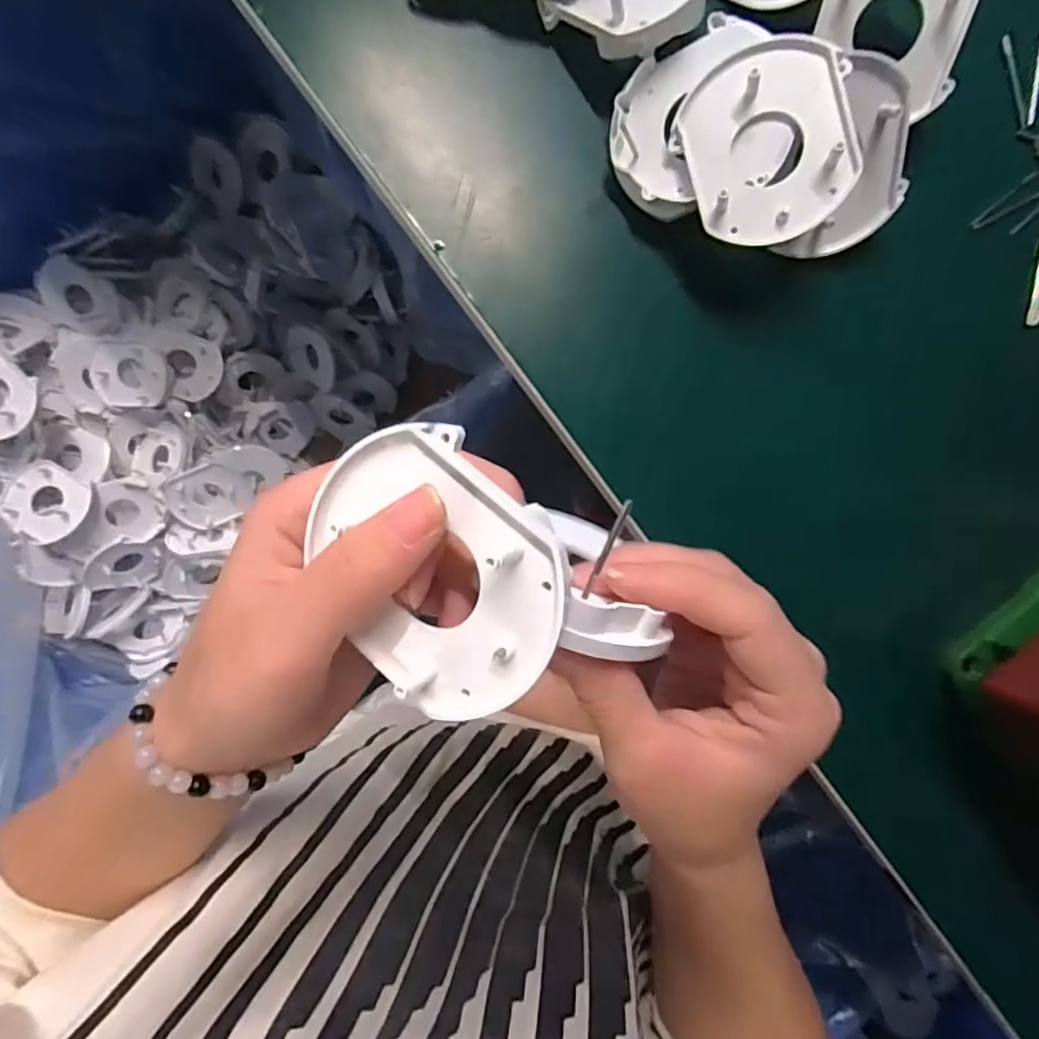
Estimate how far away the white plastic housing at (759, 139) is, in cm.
22.9
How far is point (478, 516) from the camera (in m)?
0.14
